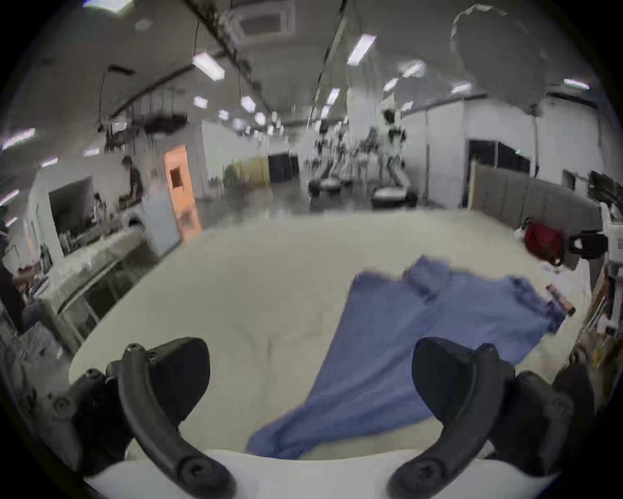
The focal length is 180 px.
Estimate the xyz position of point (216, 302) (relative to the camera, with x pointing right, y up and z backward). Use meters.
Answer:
(-0.267, -0.147, -0.459)

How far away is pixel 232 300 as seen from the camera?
468mm

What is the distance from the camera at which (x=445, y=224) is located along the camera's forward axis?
83.2 cm

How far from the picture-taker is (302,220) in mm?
1045

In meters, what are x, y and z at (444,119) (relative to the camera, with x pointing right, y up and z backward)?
(2.145, 2.129, -1.972)

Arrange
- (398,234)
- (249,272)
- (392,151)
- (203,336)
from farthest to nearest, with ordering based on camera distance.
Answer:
(392,151) → (398,234) → (249,272) → (203,336)

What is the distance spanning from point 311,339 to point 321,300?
118 mm

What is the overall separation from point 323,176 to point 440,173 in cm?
241.5

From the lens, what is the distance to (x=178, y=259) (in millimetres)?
753

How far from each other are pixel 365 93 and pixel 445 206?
4560mm

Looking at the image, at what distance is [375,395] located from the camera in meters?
0.216

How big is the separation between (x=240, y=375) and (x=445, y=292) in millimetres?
505

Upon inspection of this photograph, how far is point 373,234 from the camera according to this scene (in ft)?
2.571

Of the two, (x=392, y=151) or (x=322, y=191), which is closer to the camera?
(x=392, y=151)

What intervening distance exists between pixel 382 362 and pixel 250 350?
0.823ft

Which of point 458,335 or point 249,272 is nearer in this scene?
point 458,335

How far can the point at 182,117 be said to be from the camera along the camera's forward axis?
441.9cm

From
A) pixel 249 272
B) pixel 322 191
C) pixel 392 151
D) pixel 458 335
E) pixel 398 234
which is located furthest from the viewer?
pixel 322 191

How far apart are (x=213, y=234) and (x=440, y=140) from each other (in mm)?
3496

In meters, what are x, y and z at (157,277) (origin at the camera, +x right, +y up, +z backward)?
(-0.669, -0.118, -0.609)

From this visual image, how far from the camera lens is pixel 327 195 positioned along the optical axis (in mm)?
3724

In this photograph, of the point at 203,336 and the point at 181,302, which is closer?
the point at 203,336

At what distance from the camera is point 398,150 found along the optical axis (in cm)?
209.4
